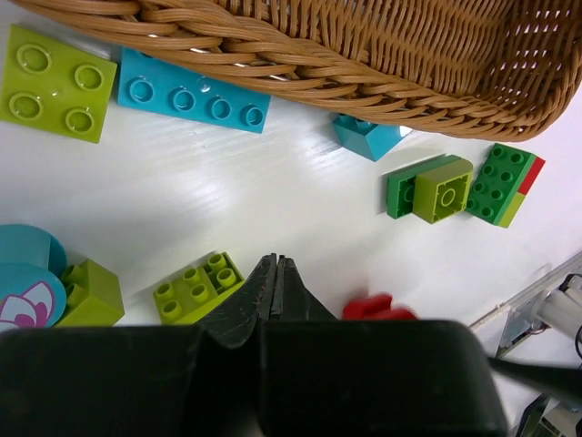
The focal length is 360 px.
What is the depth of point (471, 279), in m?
0.386
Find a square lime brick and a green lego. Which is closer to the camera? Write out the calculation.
Square lime brick: pixel (94, 293), depth ≈ 15.2 cm
Green lego: pixel (57, 86), depth ≈ 12.1 cm
Comparison: 12.1 < 15.2
Closer: green lego
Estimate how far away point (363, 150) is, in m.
0.199
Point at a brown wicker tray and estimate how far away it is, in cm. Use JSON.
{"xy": [467, 68], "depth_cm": 23.1}
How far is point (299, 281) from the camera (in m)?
0.112
